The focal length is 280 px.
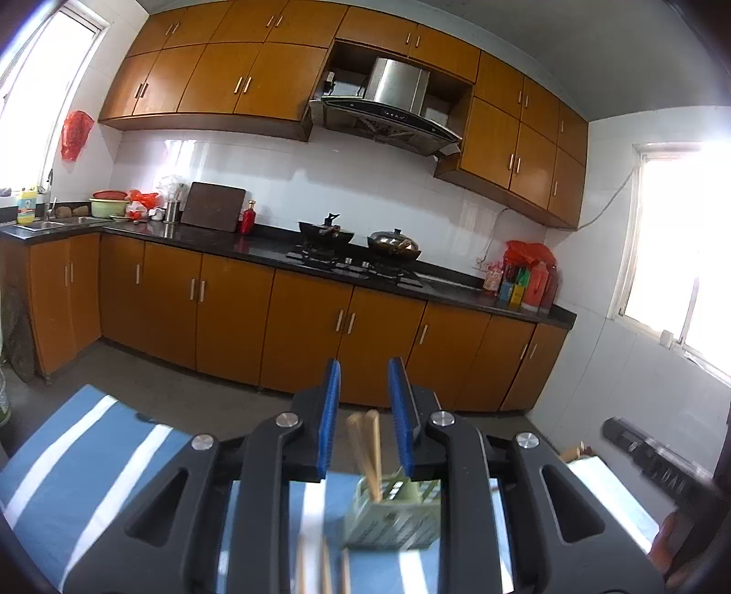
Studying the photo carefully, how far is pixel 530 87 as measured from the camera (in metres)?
1.325

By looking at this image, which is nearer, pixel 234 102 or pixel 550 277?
pixel 234 102

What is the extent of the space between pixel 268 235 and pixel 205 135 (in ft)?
3.046

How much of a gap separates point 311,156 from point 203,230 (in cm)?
85.4

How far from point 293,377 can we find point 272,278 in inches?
21.44

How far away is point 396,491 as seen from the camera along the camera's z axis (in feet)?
0.921

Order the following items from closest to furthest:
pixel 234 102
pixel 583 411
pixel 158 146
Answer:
pixel 234 102
pixel 583 411
pixel 158 146

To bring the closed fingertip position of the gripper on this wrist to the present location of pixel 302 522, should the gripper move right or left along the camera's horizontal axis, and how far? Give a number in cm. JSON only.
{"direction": "left", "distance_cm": 8.4}

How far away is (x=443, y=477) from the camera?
0.067 metres

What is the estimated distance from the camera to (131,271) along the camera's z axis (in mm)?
1147

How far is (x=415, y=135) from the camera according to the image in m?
1.424

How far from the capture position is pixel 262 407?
135.5 cm

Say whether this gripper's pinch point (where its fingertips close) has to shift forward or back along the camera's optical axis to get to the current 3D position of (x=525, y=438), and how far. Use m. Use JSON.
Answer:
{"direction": "back", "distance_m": 0.065}

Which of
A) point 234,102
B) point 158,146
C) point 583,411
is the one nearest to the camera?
point 234,102

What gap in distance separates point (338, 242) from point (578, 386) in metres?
1.821

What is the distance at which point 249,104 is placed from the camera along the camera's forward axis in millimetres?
1193

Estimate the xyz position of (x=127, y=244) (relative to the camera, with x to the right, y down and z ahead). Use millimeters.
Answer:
(-1301, -297, 1104)

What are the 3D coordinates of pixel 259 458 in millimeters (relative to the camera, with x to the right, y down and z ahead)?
(-28, 42, 61)

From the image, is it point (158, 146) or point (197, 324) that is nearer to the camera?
point (197, 324)

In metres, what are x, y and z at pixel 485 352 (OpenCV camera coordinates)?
(0.724, 0.321, 1.552)

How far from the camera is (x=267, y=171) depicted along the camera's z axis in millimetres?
1658

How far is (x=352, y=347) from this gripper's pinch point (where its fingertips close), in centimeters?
131.7

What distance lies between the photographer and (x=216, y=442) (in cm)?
6.6

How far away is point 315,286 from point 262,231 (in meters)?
0.709

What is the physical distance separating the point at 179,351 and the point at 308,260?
0.905 metres

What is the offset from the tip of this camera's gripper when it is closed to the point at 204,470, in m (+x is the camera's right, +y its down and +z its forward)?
(-0.042, 0.011, -0.076)

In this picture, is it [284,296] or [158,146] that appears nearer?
[284,296]
